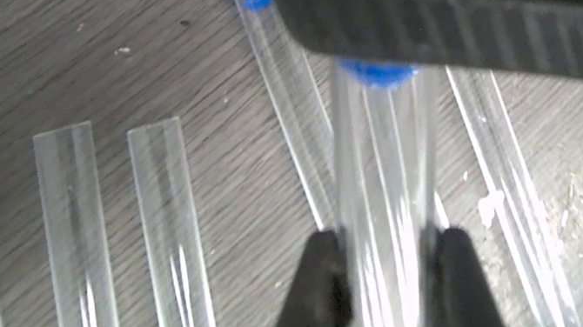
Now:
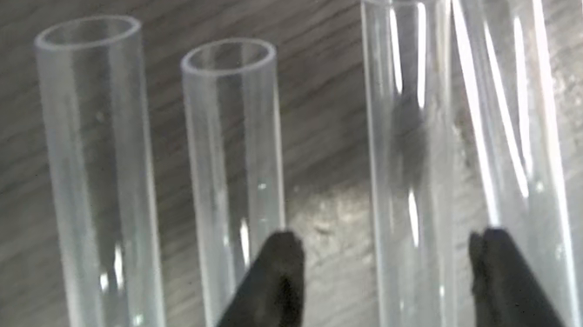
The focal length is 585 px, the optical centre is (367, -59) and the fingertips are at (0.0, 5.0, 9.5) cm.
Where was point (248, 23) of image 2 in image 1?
[154, 113]
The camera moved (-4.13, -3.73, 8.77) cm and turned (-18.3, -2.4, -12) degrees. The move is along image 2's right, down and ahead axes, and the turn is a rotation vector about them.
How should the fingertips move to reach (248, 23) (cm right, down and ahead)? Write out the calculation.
Match in image 1: (154, 113)
Lens distortion: small, but non-square pixels can throw off triangulation
Estimated depth ≈ 10.4 cm
Right of the camera = (x - centre x) × depth / focal length = (248 - 367) × 10.4 / 585 = -2.1 cm
Down from the camera = (y - centre y) × depth / focal length = (23 - (-59)) × 10.4 / 585 = 1.5 cm
Offset = (right, down, depth) - fingertips = (-2.1, 1.5, 10.4) - (0.0, 5.0, 9.5) = (-2.1, -3.5, 0.9) cm
Between the fingers? no
